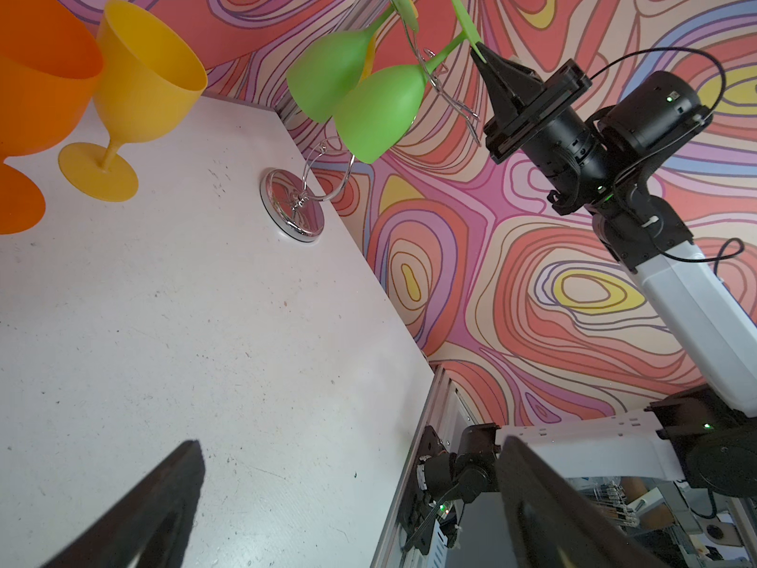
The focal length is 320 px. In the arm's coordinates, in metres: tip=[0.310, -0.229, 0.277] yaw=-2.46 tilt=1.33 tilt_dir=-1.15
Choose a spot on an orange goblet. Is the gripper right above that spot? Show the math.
Orange goblet: pixel (10, 60)
Where the gripper would land: (75, 547)
Error right in the image ≈ -0.166 m
Error up in the image ≈ 0.180 m
Image right, in the arm's axes = (cos(yaw), sin(yaw)) = (cos(-2.46), sin(-2.46)) = (-0.777, -0.630)
Image up, in the arm's axes = (-sin(yaw), cos(yaw)) = (0.630, -0.777)
Move = error right × image right + error up × image up = -0.166 × (-0.777, -0.630) + 0.180 × (0.630, -0.777) = (0.242, -0.035) m
Target = tip + move = (0.310, -0.229) + (0.242, -0.035) = (0.552, -0.264) m
Length of the move = √(0.242² + (-0.035)²) = 0.245 m
Lined up (within 0.02 m)? 0.245 ≥ 0.02, so no
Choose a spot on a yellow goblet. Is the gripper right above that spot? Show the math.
Yellow goblet: pixel (155, 75)
Where the gripper would land: (75, 547)
Error right in the image ≈ -0.121 m (as if seen from straight overhead; perspective puts the point's pixel right of the landing spot)
Error up in the image ≈ 0.268 m
Image right, in the arm's axes = (cos(yaw), sin(yaw)) = (cos(-2.46), sin(-2.46)) = (-0.777, -0.630)
Image up, in the arm's axes = (-sin(yaw), cos(yaw)) = (0.630, -0.777)
Move = error right × image right + error up × image up = -0.121 × (-0.777, -0.630) + 0.268 × (0.630, -0.777) = (0.263, -0.132) m
Target = tip + move = (0.310, -0.229) + (0.263, -0.132) = (0.573, -0.361) m
Length of the move = √(0.263² + (-0.132)²) = 0.294 m
Lined up (within 0.02 m)? 0.294 ≥ 0.02, so no
